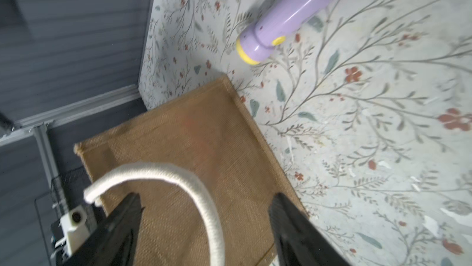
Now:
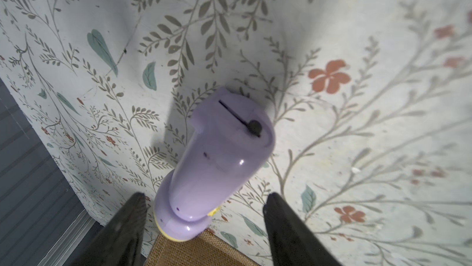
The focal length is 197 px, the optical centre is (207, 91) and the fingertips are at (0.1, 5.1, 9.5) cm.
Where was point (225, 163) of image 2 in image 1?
out of view
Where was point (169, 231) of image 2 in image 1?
[245, 45]
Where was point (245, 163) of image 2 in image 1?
out of view
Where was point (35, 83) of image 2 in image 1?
out of view
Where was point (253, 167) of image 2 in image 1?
out of view
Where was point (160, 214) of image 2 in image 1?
[246, 34]
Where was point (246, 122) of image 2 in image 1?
out of view
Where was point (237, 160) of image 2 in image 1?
out of view
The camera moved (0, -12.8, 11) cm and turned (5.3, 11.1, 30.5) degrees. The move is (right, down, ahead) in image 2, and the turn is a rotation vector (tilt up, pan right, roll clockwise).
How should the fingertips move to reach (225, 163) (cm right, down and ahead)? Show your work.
Same point in image 1: out of view, so can't triangulate
Depth by eye ≈ 8.3 cm
Right of the camera ≈ 0.7 cm
Down from the camera ≈ 2.8 cm
From the fingertips = (right, down, depth) - fingertips = (0.7, 2.8, 8.3) - (0.1, 5.1, 9.5) = (0.6, -2.3, -1.2) cm
Would the fingertips close on that exact spot? no
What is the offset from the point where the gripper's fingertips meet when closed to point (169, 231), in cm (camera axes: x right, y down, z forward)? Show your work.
Same point in image 1: (245, 45)
Lens distortion: small, but non-square pixels can throw off triangulation
Depth by eye ≈ 13.9 cm
Right of the camera ≈ -2.7 cm
Down from the camera ≈ 9.2 cm
From the fingertips = (right, down, depth) - fingertips = (-2.7, 9.2, 13.9) - (0.1, 5.1, 9.5) = (-2.8, 4.1, 4.4) cm
Would the fingertips close on that exact spot? no
